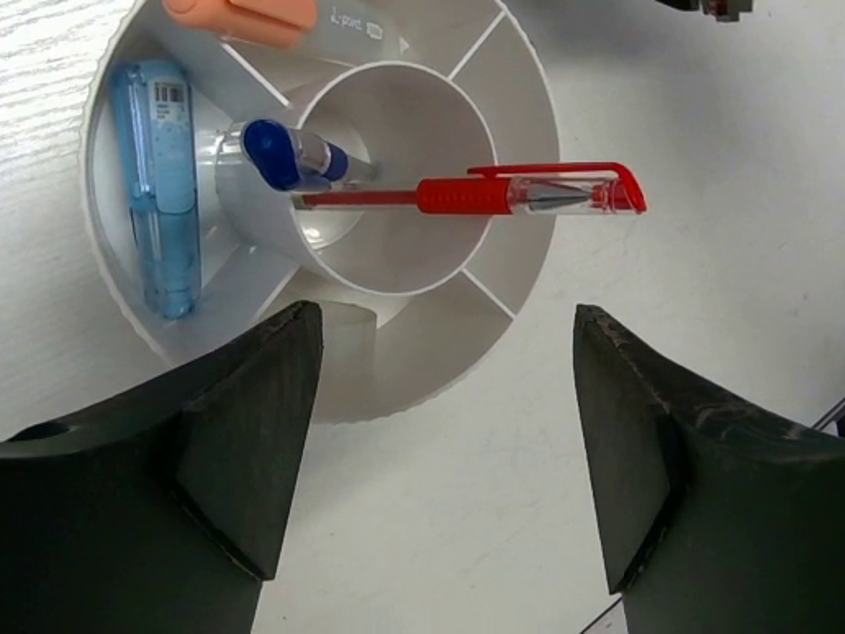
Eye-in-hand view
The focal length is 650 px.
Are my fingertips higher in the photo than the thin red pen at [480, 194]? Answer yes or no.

No.

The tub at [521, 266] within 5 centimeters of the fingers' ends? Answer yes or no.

No.

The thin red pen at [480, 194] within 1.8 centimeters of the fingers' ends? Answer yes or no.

No.

